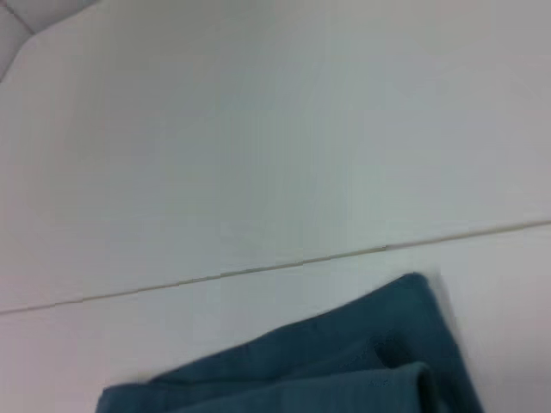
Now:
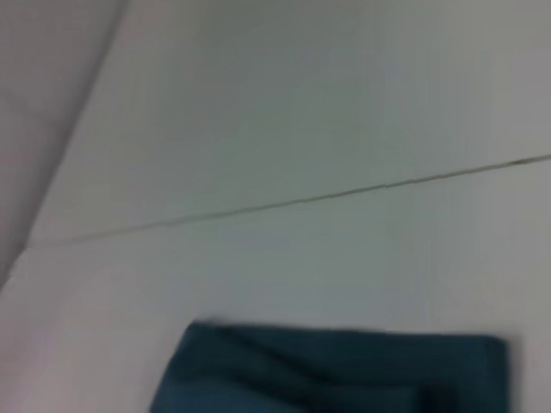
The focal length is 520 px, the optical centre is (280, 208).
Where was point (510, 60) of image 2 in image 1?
[377, 154]
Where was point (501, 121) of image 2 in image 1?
[369, 211]
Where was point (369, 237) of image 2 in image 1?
[252, 323]
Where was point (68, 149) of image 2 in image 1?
out of view
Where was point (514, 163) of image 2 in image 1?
[381, 252]
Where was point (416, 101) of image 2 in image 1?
[295, 186]
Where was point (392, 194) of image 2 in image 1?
[274, 279]
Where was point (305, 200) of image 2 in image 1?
[190, 283]
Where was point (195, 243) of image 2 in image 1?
[72, 328]
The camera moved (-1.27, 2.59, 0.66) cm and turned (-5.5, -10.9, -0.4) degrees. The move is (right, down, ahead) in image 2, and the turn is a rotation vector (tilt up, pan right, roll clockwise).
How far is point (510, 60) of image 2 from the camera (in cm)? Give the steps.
Match in image 1: (377, 154)
Lens distortion: small
Corrected for the turn = (377, 154) rotated by (5.5, 10.9, 0.4) degrees = (488, 99)
Disparity in y = 99 - 60 = 39 px
Pixels from centre = 99 - 208 = -109 px
Depth = (focal length * move down - pixels from centre * move ahead) / disparity = (520 * 2.59 - (-109) * 0.66) / 39 = (1346.8 - (-71.94)) / 39 = 1418.74 / 39 = 36.4 cm
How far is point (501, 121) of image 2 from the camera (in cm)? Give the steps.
Match in image 1: (369, 211)
Lens distortion: small
Corrected for the turn = (369, 211) rotated by (5.5, 10.9, 0.4) degrees = (476, 161)
Disparity in y = 161 - 121 = 40 px
Pixels from centre = 161 - 208 = -47 px
Depth = (focal length * move down - pixels from centre * move ahead) / disparity = (520 * 2.59 - (-47) * 0.66) / 40 = (1346.8 - (-31.02)) / 40 = 1377.82 / 40 = 34.4 cm
